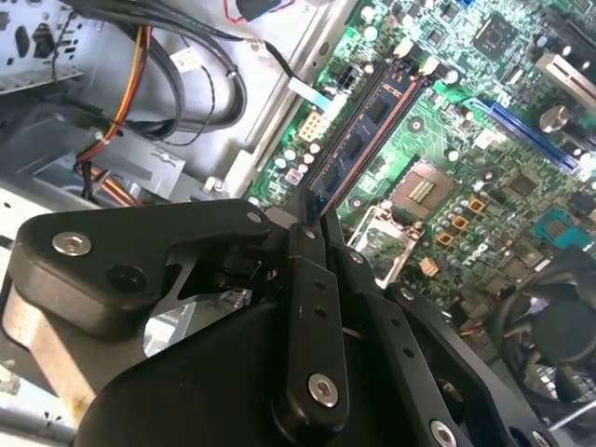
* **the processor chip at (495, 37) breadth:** 23 mm
